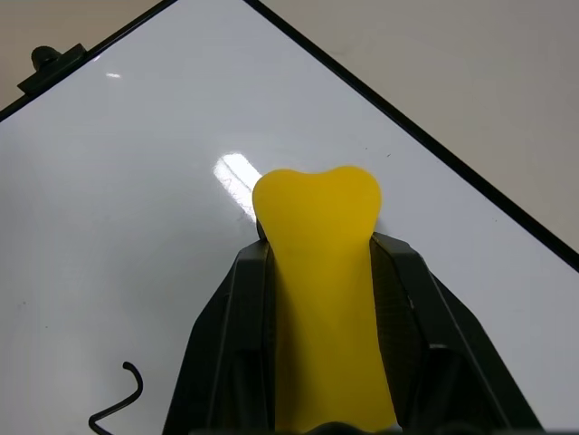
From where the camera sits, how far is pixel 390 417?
0.277 feet

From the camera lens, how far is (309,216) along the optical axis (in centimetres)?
9.9

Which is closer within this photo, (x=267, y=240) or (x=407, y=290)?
(x=407, y=290)

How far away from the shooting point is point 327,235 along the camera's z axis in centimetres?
9.6

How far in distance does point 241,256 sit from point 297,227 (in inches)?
0.72

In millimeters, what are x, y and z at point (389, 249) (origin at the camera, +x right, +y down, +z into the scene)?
(25, 8, 84)

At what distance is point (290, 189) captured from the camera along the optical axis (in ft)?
0.336

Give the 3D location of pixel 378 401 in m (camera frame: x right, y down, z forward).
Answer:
(0.022, 0.044, 0.084)

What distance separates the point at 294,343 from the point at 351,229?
0.033 meters

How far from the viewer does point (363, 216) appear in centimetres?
10.0

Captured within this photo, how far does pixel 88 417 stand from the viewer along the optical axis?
0.104m

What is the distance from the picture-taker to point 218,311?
70mm

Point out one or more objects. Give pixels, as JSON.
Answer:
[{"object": "side knob", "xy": [51, 59]}]

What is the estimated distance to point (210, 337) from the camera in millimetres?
65

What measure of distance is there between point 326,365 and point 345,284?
20 millimetres

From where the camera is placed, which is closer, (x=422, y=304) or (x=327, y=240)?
(x=422, y=304)

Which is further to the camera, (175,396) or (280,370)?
(280,370)

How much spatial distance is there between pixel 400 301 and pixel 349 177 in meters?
0.046
